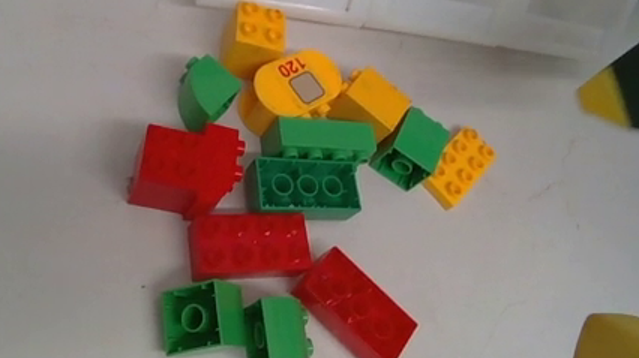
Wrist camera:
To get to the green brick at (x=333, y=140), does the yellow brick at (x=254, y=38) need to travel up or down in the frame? Down.
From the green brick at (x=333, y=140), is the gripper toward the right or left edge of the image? Left.
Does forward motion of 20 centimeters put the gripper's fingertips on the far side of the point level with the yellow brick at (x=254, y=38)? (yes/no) No.
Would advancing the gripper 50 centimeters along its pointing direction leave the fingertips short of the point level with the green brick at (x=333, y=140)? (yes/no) No.
